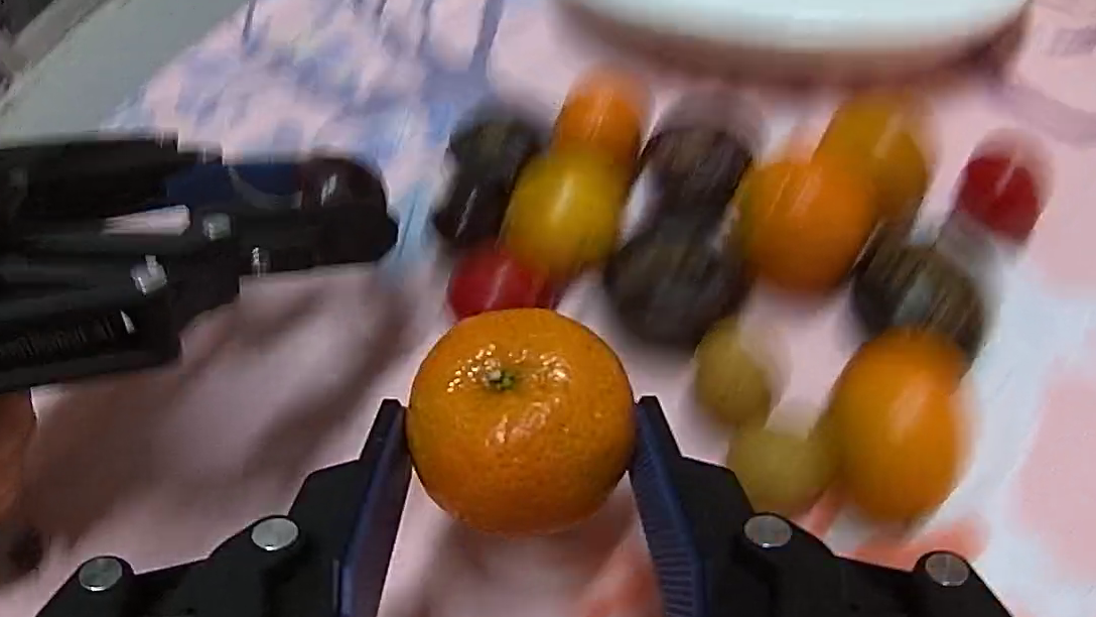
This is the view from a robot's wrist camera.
(1) How much is the width of the orange mandarin, in meters?
Solution: roughly 0.039m
(2) The orange mandarin is how far from the camera, in meters?
Solution: roughly 0.095m
